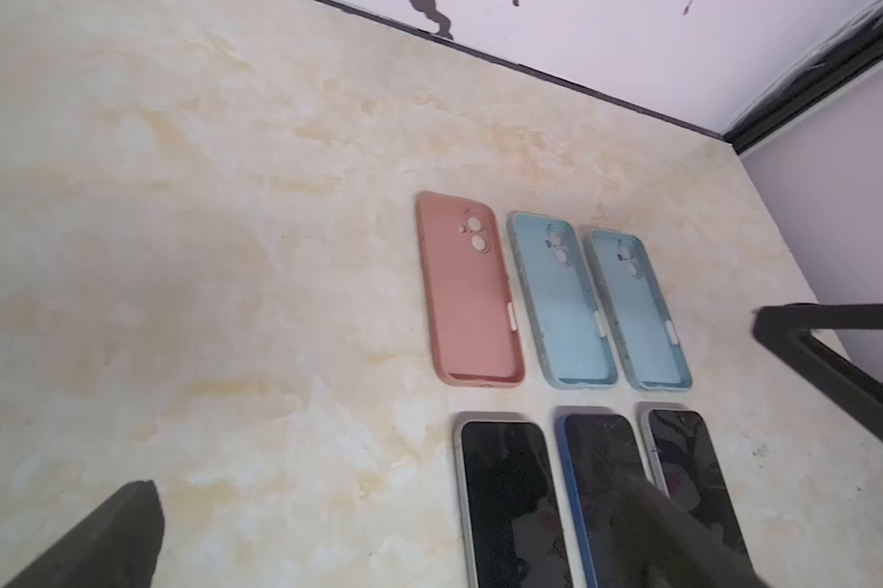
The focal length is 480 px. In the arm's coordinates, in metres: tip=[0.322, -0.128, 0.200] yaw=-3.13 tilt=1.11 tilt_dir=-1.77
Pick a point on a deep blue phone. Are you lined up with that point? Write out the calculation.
Deep blue phone: at (600, 458)
Where the gripper would land if lowered vertically: (231, 558)
Offset right in the picture ≈ 0.255 m
Offset up in the picture ≈ 0.063 m
Picture right, in the arm's axes = (cos(yaw), sin(yaw)) = (cos(-3.13), sin(-3.13)) = (-1.000, -0.012)
Picture up, in the arm's axes = (-sin(yaw), cos(yaw)) = (0.012, -1.000)
Move = offset right × picture right + offset up × picture up = 0.255 × (-1.000, -0.012) + 0.063 × (0.012, -1.000) = (-0.254, -0.066) m
New position = tip + move = (0.322, -0.128) + (-0.254, -0.066) = (0.068, -0.194) m
Length of the move = √((-0.254)² + (-0.066)²) = 0.262 m
Lined up (within 0.02 m)? 0.262 ≥ 0.02, so no
